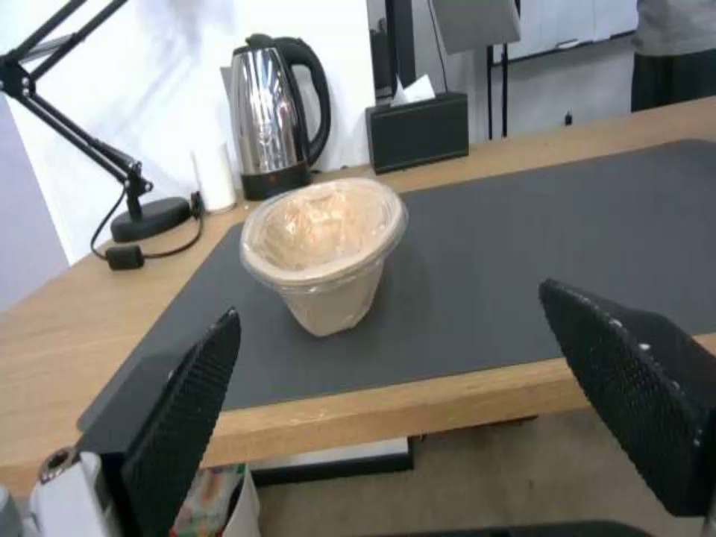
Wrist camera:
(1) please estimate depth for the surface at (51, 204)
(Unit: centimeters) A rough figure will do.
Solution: 99 centimeters
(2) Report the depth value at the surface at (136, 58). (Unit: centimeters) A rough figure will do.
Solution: 88 centimeters
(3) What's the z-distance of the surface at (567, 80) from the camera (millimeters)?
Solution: 2648 millimeters
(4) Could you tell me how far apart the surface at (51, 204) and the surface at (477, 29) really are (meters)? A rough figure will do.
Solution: 1.88 meters
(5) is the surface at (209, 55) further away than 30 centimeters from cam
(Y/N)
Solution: Y
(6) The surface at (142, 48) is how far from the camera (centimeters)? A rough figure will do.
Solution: 88 centimeters
